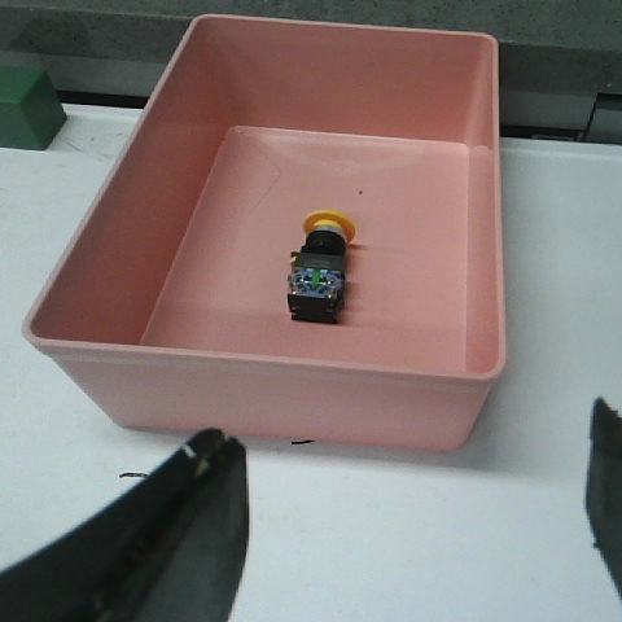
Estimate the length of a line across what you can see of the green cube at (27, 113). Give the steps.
Physical span ≈ 6.5 cm
Opposite edges: (27, 68), (27, 148)
Span in pixels = 148 − 68 = 80 px
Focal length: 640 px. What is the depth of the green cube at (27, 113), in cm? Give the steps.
Distance from the camera = focal length × physical span ÷ span in pixels = 640 × 6.5 ÷ 80 = 52.0 cm
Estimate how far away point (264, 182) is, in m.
0.53
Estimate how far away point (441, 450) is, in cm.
38.4
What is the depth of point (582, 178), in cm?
55.3
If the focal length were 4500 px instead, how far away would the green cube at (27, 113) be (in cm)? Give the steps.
Distance from the camera = focal length × physical span ÷ span in pixels = 4500 × 6.5 ÷ 80 = 365.6 cm
